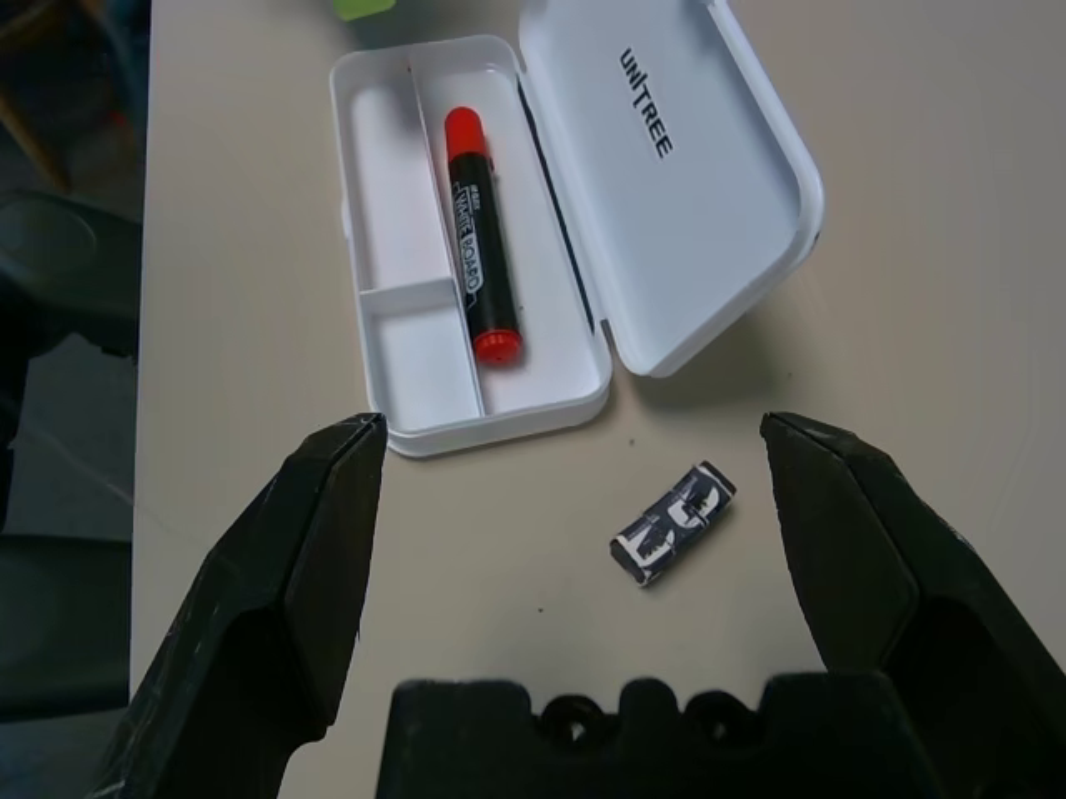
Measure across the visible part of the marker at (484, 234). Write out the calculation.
Physical size ≈ 1.6 cm
Opposite edges: (459, 239), (500, 232)
Size in pixels = √((500 - 459)² + (239 - 232)²) = 42 px
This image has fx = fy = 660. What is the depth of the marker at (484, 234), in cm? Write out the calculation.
Distance from the camera = focal length × physical size / size in pixels = 660 × 1.6 / 42 = 25.1 cm
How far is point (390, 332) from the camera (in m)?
0.25
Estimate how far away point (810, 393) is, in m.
0.24
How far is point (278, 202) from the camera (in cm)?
27.5
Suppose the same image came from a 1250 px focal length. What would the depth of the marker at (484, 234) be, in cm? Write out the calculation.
Distance from the camera = focal length × physical size / size in pixels = 1250 × 1.6 / 42 = 47.6 cm
